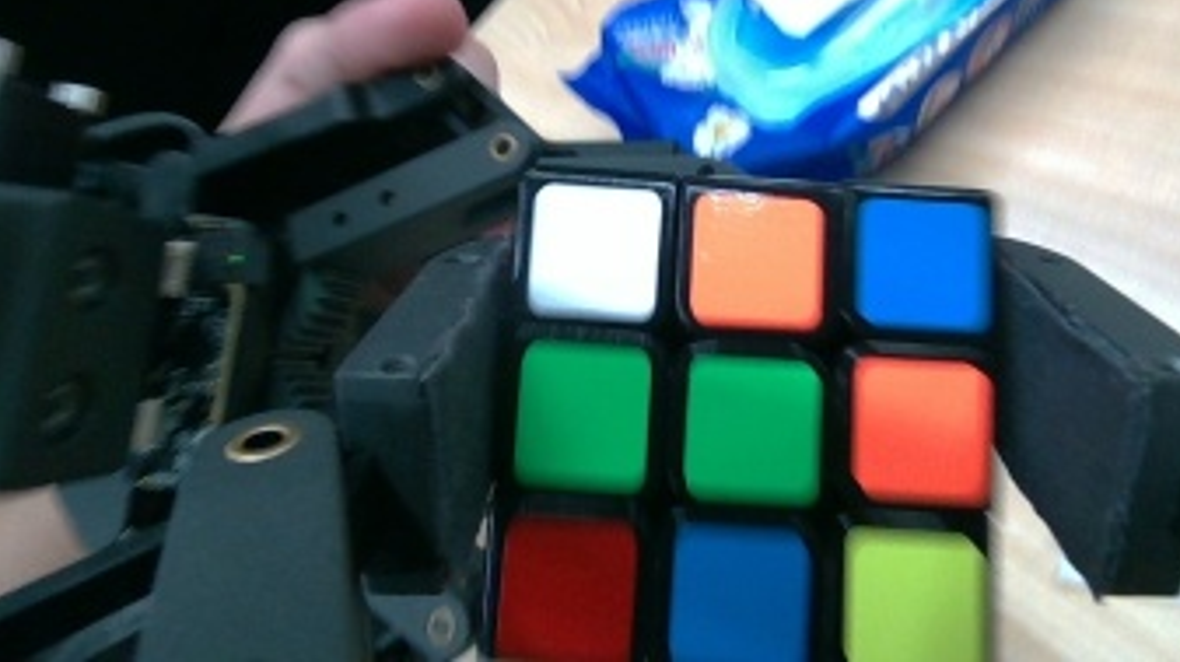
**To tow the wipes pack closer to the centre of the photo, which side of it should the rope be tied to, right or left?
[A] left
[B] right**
A

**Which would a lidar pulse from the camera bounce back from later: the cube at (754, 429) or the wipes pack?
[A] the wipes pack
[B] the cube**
A

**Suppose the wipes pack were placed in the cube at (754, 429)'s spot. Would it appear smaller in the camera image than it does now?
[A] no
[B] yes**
A

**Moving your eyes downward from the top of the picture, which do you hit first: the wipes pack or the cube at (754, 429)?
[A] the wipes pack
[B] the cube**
A

